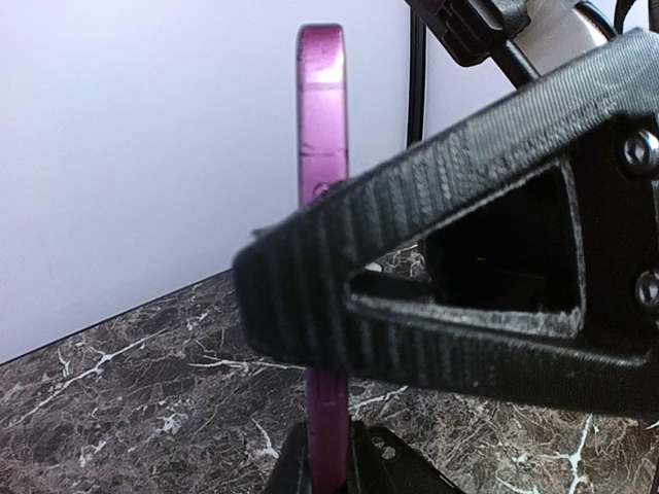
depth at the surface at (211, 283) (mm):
584
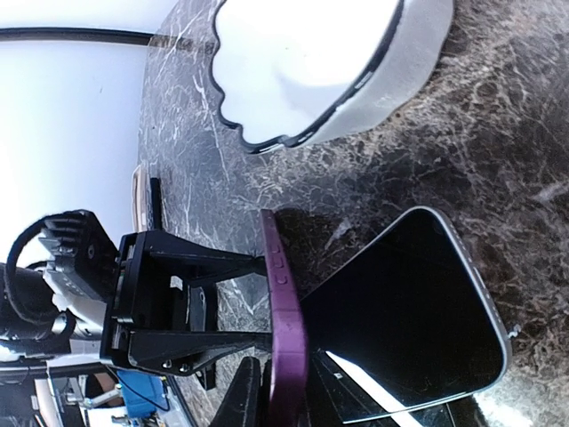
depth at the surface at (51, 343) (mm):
208
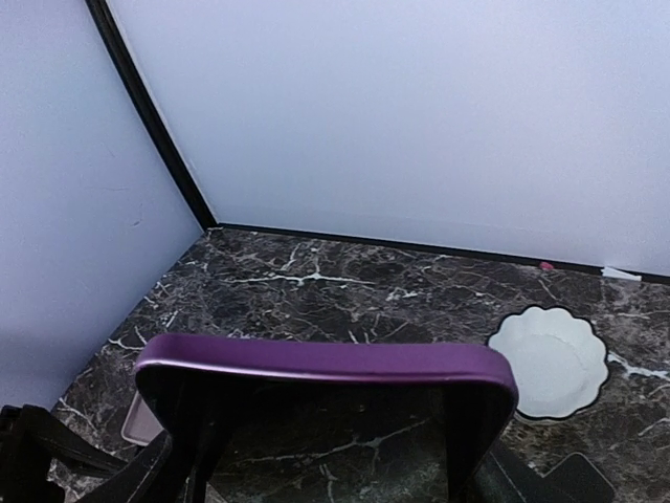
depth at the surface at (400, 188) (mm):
526
